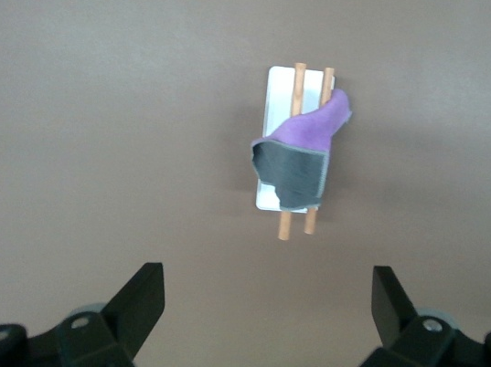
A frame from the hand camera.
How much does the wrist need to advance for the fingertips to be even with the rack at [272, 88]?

0.426 metres

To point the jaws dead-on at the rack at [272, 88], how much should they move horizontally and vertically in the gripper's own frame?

left: 0.021 metres and up: 0.129 metres

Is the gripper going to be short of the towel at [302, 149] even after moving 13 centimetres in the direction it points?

yes

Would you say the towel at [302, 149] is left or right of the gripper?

right

